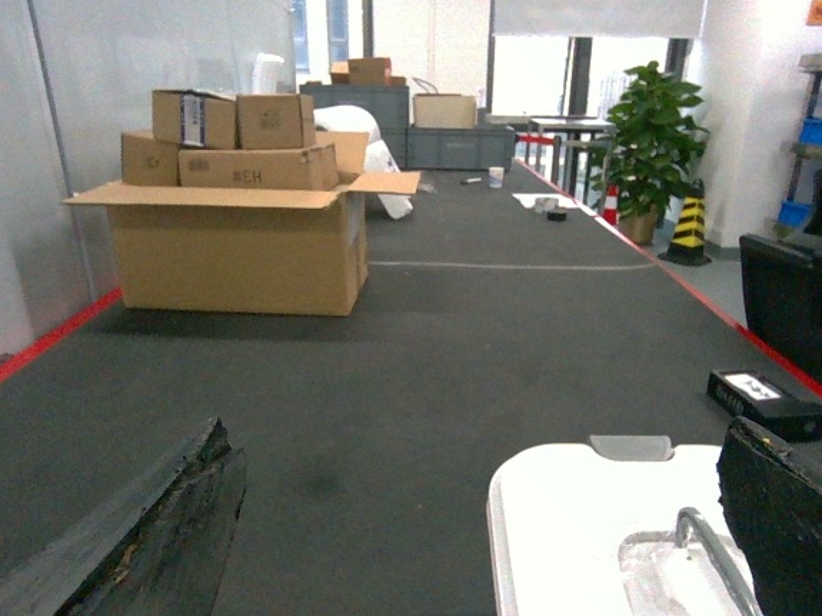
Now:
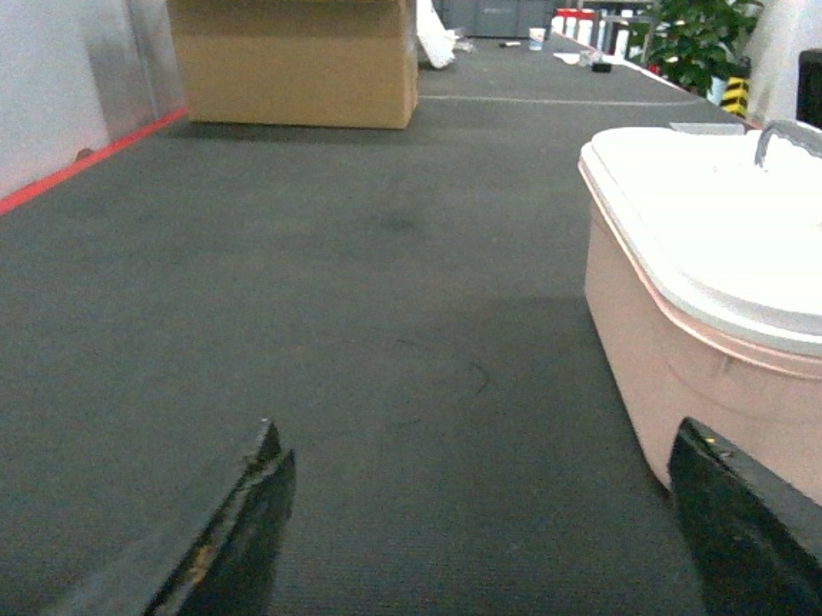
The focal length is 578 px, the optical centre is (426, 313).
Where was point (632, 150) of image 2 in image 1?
[542, 514]
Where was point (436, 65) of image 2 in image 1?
[393, 216]
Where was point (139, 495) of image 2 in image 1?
out of view
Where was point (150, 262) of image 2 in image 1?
[22, 560]
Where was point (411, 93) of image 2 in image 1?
[356, 275]
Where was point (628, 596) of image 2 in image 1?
out of view
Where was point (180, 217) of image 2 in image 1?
[78, 473]
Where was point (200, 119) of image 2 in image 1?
[136, 306]
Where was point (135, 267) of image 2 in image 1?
[0, 572]
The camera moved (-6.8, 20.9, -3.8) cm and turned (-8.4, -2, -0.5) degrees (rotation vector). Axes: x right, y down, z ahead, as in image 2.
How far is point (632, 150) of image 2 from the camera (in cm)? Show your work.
Same point in image 1: (542, 514)
Lens distortion: small
With the camera's turn undone = (542, 514) rotated by (8.4, 2, 0.5) degrees = (557, 425)
Shift in y = 425 − 150 = 275 px
Pixels from centre = 425 − 313 = 112 px
Depth = (focal length × move down − pixels from centre × move ahead) / shift = (578 × 20.9 − 112 × (-3.8)) / 275 = (12080.2 − (-425.6)) / 275 = 12505.8 / 275 = 45.5 cm
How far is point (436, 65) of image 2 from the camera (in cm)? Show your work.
Same point in image 1: (393, 216)
Lens distortion: small
With the camera's turn undone = (393, 216) rotated by (8.4, 2, 0.5) degrees = (414, 126)
Shift in y = 126 − 65 = 61 px
Pixels from centre = 126 − 313 = -187 px
Depth = (focal length × move down − pixels from centre × move ahead) / shift = (578 × 20.9 − (-187) × (-3.8)) / 61 = (12080.2 − 710.6) / 61 = 11369.6 / 61 = 186.4 cm
